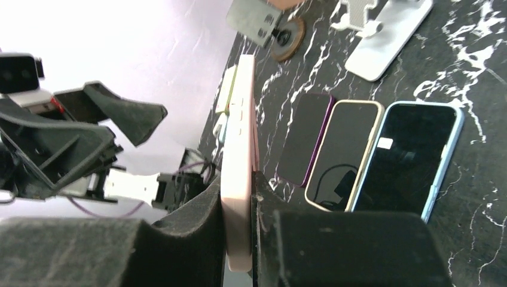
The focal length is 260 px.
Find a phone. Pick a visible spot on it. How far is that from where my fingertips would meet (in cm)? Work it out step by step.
Where the fingertips would meet: pixel (240, 176), depth ≈ 14.9 cm
Phone: pixel (414, 144), depth ≈ 26.8 cm
Forward = object depth − fingertip depth = 26.8 − 14.9 = 11.9 cm
Right of the fingertips ≈ 17.5 cm
Down from the fingertips ≈ -1.9 cm
Distance = √(forward² + right² + down²) = √(11.9² + 17.5² + (-1.9)²) = 21.2 cm
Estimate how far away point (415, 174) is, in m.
0.259
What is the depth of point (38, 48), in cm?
58.7
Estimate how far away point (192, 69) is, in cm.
77.3
